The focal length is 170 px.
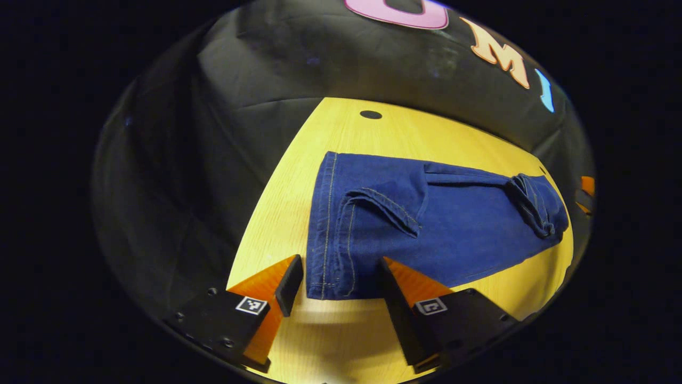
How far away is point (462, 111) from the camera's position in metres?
0.347

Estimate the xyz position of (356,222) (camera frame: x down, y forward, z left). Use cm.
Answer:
(2.8, 15.4, -1.5)

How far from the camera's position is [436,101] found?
13.62 inches

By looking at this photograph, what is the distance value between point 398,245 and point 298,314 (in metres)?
0.112

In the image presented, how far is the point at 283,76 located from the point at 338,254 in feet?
1.631

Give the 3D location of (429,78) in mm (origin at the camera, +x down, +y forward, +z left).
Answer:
(-340, 288, -225)

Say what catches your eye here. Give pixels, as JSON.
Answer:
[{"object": "yellow wooden table", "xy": [384, 139]}]

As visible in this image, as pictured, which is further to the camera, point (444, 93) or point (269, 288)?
point (444, 93)

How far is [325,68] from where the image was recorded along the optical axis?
314 mm

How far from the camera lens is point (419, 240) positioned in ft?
0.479

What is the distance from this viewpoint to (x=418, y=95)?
34.7 centimetres

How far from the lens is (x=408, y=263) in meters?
0.132

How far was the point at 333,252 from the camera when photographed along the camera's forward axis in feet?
0.443

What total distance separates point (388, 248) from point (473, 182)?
17.2 centimetres

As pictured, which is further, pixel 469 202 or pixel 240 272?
pixel 469 202

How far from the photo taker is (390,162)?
207 millimetres

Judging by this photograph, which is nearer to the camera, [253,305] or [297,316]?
[253,305]

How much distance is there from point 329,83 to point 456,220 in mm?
445
